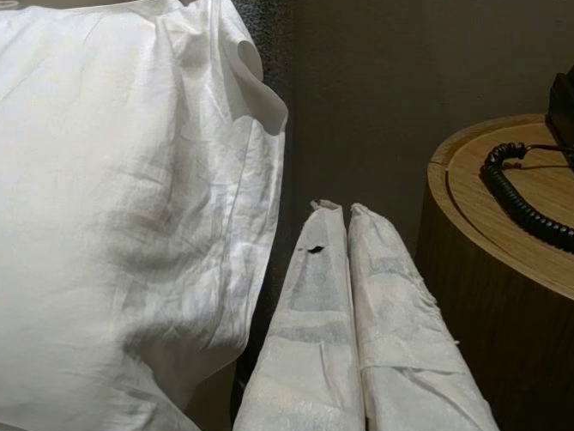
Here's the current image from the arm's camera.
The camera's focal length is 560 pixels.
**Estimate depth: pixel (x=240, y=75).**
Close to 0.452 m.

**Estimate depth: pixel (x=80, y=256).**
Maybe 0.301 m.

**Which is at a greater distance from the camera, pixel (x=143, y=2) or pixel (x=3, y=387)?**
Pixel (x=143, y=2), I'd say.

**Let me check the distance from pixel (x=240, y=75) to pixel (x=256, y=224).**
Looks like 0.120 m.

